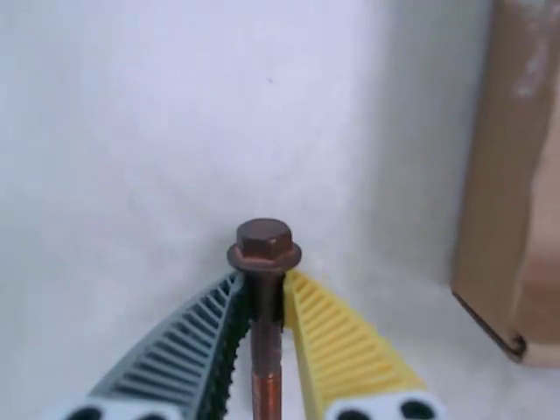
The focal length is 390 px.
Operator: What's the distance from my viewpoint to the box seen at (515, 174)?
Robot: 99 millimetres
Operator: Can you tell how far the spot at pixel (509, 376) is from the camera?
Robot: 142 millimetres
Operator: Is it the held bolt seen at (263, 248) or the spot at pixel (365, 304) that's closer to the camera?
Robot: The held bolt seen at (263, 248)
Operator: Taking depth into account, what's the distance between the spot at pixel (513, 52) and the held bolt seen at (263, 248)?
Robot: 89 millimetres
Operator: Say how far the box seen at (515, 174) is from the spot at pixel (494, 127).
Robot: 22 millimetres
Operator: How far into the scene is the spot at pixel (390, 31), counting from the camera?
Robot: 131 millimetres
